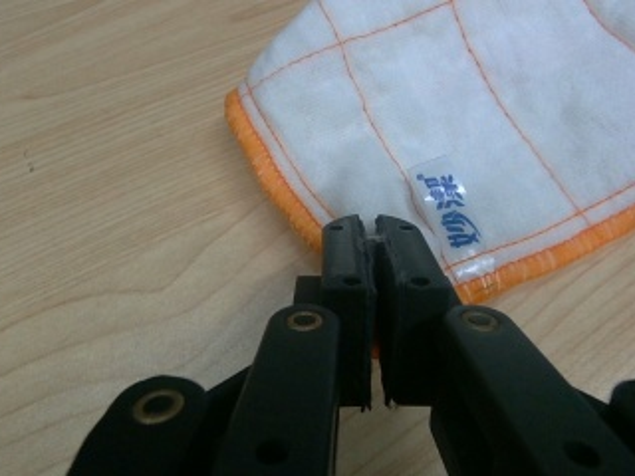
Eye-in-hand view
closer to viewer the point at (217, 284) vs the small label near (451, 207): The small label near (451, 207).
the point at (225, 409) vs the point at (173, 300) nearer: The point at (225, 409).
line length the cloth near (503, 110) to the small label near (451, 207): 4.2cm.
